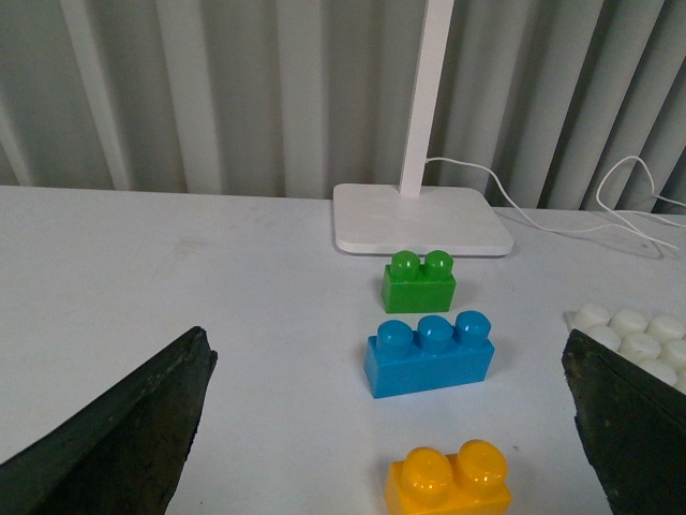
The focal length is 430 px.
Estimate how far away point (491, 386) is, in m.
0.348
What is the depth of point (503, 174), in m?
0.690
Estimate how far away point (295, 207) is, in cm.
60.9
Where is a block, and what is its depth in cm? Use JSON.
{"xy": [415, 287], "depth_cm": 40.2}
